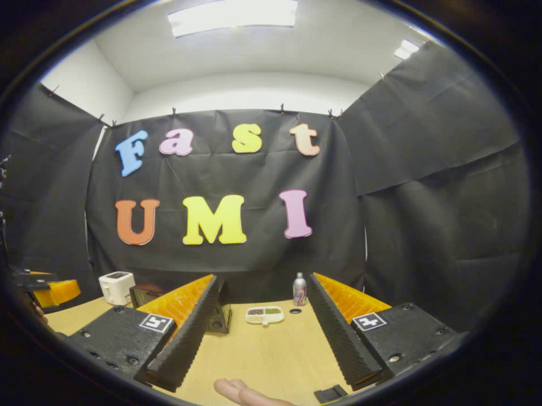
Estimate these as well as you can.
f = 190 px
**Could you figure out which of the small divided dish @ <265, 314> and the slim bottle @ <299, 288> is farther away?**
slim bottle

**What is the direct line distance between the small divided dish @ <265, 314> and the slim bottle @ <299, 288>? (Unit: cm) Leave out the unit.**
20.3

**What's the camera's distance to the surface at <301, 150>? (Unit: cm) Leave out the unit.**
110.7

